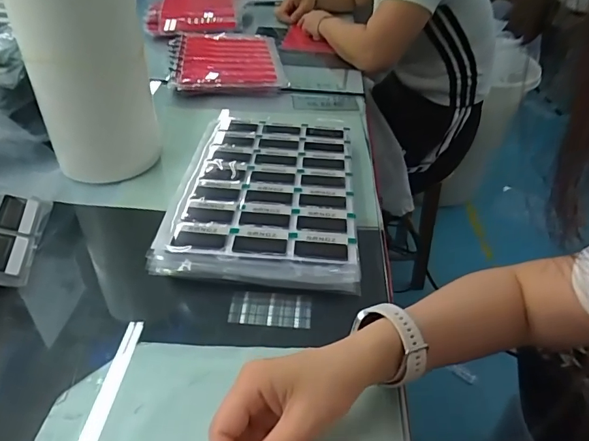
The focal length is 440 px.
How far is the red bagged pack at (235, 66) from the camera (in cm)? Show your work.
Opposite edges: (169, 68), (283, 69)
Real size ≈ 22.3 cm
Size in the image = √((283 - 169)² + (69 - 68)²) = 114 px
Distance from the camera = focal length · real size / size in the image = 440 · 22.3 / 114 = 86.1 cm
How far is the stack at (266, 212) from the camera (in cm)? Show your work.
Opposite edges: (147, 255), (359, 255)
Real size ≈ 25.8 cm
Size in the image = 359 - 147 = 212 px
Distance from the camera = focal length · real size / size in the image = 440 · 25.8 / 212 = 53.5 cm
